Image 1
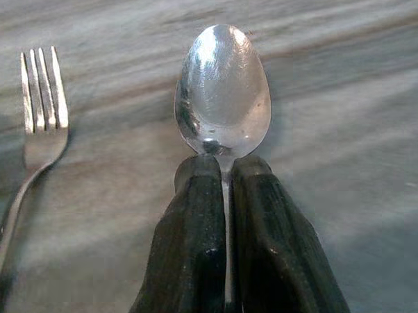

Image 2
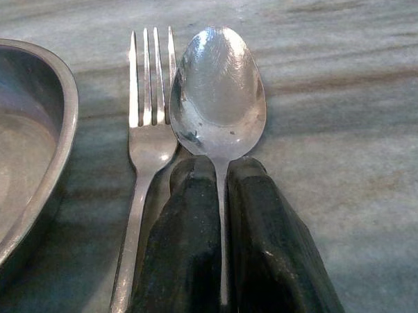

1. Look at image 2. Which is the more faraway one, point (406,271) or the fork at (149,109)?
fork at (149,109)
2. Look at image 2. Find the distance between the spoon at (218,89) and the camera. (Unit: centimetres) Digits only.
12.7
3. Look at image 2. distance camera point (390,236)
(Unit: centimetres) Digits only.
8.5
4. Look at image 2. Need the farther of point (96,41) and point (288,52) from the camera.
point (96,41)
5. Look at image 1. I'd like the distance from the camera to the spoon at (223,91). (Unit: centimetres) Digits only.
12.3
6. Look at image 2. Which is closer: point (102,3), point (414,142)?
point (414,142)
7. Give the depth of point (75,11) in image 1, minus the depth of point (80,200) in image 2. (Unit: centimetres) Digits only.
12.4
